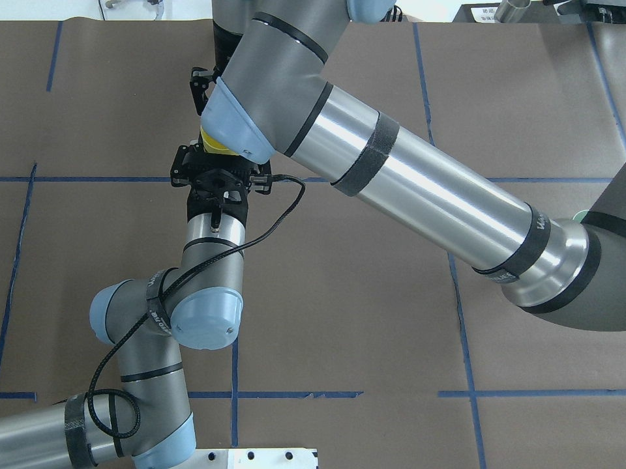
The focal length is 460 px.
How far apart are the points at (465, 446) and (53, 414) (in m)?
0.62
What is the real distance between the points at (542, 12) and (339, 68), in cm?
56.1
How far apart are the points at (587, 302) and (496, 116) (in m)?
0.67
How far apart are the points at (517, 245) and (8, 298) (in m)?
0.79
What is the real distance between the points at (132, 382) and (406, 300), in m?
0.51
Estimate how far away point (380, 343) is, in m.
0.79
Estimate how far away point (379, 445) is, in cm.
73.2
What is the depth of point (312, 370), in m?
0.77
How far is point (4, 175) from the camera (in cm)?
89.7
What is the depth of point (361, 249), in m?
0.85
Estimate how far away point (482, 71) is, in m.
0.99
